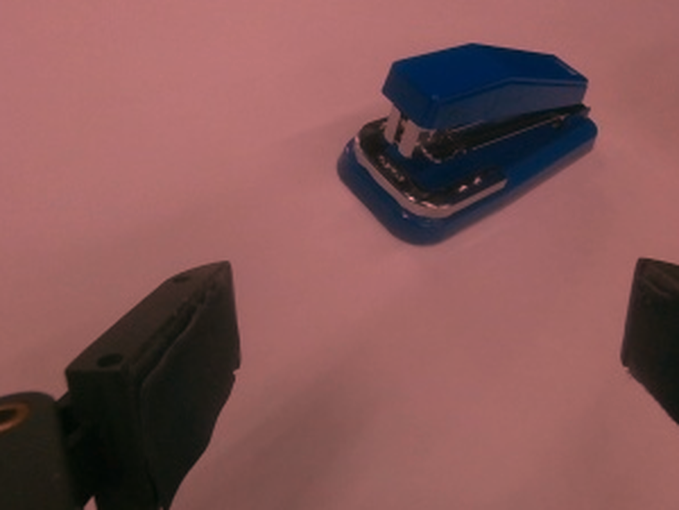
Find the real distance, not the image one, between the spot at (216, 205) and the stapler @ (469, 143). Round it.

~10 centimetres

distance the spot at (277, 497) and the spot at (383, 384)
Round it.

~4 centimetres

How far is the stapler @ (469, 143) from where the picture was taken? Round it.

~19 centimetres

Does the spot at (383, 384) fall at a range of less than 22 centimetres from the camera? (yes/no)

yes

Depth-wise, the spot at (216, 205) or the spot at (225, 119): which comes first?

the spot at (216, 205)

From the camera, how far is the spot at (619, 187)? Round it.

~23 centimetres

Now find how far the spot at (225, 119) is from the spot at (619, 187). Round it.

~19 centimetres

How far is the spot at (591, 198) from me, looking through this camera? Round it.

~22 centimetres

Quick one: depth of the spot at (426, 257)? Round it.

~19 centimetres

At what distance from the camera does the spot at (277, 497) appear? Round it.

~13 centimetres

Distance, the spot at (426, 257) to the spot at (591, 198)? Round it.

~10 centimetres

